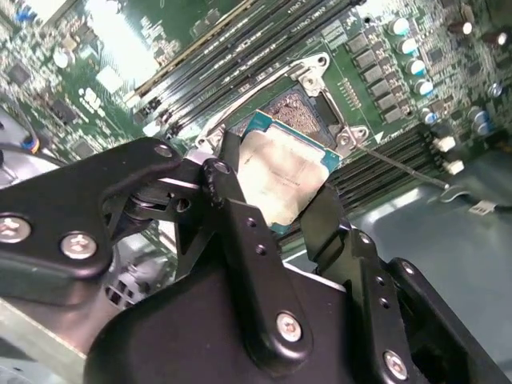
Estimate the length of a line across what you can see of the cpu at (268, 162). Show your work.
True size ≈ 4.4 cm
Opposite edges: (241, 141), (312, 197)
Size in pixels = √((312 − 241)² + (197 − 141)²) = 90 px
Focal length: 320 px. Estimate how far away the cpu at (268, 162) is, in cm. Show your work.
Distance from the camera = focal length × true size ÷ size in pixels = 320 × 4.4 ÷ 90 = 15.6 cm
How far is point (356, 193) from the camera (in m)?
0.239
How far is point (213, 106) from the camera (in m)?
0.207
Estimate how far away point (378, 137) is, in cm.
21.8
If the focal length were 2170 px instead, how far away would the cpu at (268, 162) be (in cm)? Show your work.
Distance from the camera = focal length × true size ÷ size in pixels = 2170 × 4.4 ÷ 90 = 106.1 cm
